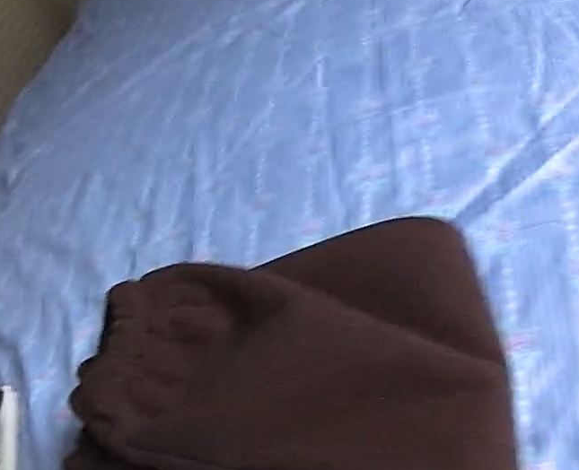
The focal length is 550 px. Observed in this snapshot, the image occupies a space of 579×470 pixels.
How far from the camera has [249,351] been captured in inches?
11.20

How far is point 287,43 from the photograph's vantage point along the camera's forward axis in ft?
2.220

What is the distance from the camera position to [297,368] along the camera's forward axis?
0.887 feet

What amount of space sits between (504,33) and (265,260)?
33.4 centimetres

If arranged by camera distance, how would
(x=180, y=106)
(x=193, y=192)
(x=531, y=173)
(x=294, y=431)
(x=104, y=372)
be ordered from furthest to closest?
(x=180, y=106) > (x=193, y=192) > (x=531, y=173) > (x=104, y=372) > (x=294, y=431)

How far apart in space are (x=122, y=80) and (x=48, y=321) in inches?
18.47

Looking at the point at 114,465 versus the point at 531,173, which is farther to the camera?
the point at 531,173

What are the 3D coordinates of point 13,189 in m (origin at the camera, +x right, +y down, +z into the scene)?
(-0.486, -0.104, 0.893)

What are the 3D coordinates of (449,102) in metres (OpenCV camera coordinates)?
(0.140, -0.126, 0.483)

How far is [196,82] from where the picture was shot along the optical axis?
2.398 feet

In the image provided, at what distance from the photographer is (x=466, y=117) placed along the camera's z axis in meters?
0.464

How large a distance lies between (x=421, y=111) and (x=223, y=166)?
207mm

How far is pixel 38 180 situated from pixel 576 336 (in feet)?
2.627

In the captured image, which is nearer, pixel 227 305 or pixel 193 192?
pixel 227 305

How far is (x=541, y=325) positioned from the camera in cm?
33.0

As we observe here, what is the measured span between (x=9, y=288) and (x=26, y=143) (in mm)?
430

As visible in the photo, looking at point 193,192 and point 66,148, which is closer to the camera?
point 193,192

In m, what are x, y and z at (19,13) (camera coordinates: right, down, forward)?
(-1.133, -0.989, 2.000)

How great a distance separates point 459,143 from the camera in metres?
0.451

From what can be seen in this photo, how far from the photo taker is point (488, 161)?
0.426m

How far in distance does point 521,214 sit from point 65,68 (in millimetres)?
1095

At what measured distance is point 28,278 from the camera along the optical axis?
665 millimetres

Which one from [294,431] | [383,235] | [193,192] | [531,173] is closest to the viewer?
[294,431]
